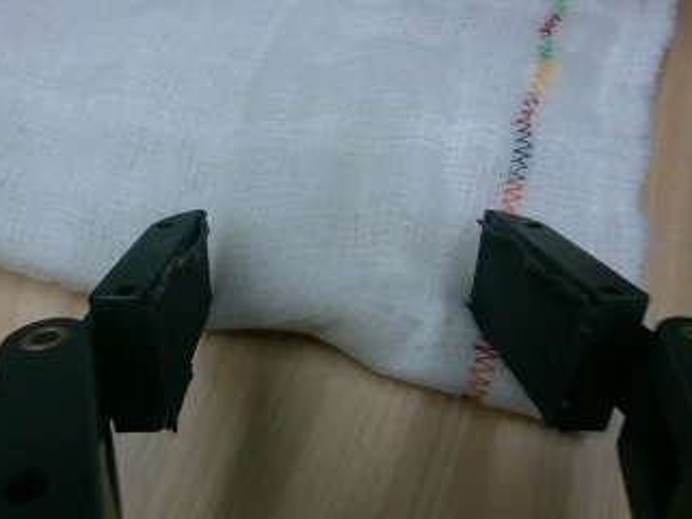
Q: Guess how far the cloth located at <286, 130> is from the lens. Tell me briefly.
A: I'd say 4.2in.
Q: How far is pixel <370, 280> from where the picture was taken? Tell me briefly.
A: Roughly 3.7in.
Q: How far off is pixel <124, 373> from whoever took this picture? Tell me briefly.
A: Estimated at 2.6in.
Q: camera to pixel <171, 314> distance pls
Tell me briefly.
A: 2.8in.
Q: what's the real distance pixel <215, 463> to the cloth located at <286, 130>
Tell me briefly.
A: Best guess: 2.9in.
Q: Which is nearer in depth, pixel <498, 161> or pixel <126, 379>? Tell me briefly.
A: Closer: pixel <126, 379>
